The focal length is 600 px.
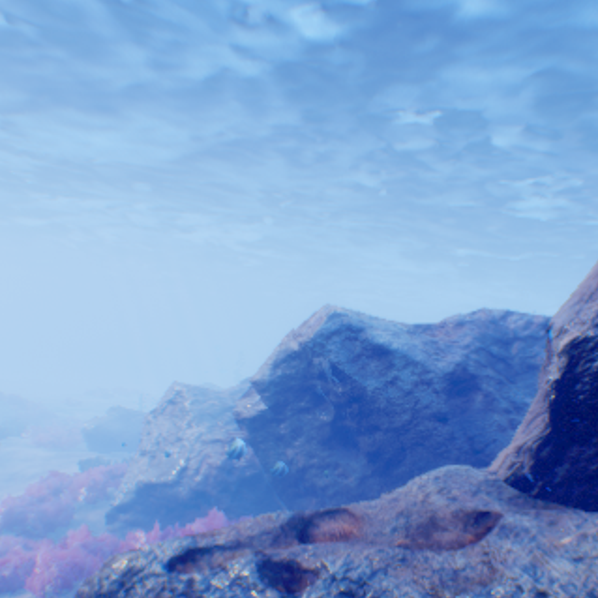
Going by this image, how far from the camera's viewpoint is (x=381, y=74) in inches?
716

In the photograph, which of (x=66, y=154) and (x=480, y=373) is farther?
(x=66, y=154)

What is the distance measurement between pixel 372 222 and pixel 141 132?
1433 cm

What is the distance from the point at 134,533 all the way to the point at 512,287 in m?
48.5

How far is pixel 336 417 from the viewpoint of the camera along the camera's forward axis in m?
9.47

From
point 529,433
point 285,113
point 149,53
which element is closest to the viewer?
point 529,433

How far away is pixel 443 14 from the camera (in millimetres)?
14892

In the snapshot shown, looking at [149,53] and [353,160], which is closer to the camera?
[149,53]

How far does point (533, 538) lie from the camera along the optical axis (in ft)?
13.1

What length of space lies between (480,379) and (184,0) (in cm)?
1237

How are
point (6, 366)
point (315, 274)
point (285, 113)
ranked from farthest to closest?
point (6, 366) → point (315, 274) → point (285, 113)

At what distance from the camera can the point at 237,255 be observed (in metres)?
54.2

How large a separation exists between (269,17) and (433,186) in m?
13.3

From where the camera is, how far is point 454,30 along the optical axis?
15.5m

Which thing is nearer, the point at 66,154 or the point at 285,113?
the point at 285,113

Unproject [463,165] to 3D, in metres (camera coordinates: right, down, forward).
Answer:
(6.70, -5.11, 24.44)

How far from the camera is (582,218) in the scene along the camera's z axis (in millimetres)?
29163

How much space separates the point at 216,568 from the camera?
473 cm

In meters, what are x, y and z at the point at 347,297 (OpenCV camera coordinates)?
(6.49, 0.26, 76.19)

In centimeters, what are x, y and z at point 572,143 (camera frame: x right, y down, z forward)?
(948, -520, 2074)

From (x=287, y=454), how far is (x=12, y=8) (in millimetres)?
14514

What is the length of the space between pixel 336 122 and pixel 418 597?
1989 centimetres

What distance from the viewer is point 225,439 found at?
1261 centimetres
